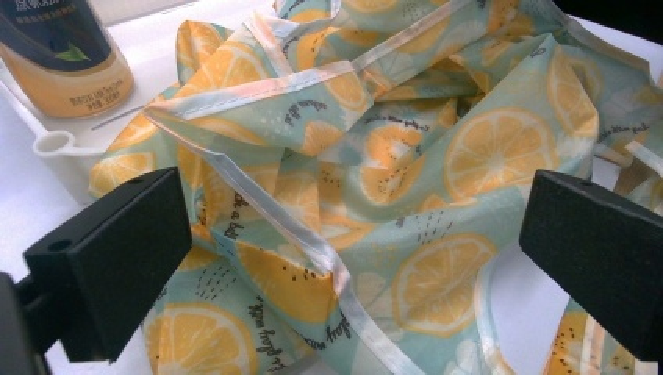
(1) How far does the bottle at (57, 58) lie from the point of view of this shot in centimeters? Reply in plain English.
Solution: The range from the camera to the bottle at (57, 58) is 18.8 cm.
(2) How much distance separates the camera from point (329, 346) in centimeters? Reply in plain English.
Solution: Point (329, 346) has a depth from the camera of 11.2 cm.
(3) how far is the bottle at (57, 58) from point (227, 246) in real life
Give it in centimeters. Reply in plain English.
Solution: The straight-line distance between point (227, 246) and the bottle at (57, 58) is 16.3 cm.
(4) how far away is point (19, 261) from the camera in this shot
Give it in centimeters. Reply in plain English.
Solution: Point (19, 261) has a depth from the camera of 15.6 cm.
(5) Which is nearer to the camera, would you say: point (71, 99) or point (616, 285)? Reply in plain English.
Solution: Checking point (71, 99) against point (616, 285), the one with less depth is point (616, 285).
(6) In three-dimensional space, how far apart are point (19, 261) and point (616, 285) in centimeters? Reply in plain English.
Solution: From point (19, 261) to point (616, 285) it is 22.1 cm.
